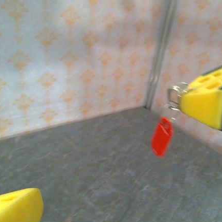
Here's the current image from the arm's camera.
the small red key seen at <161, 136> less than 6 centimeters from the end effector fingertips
no
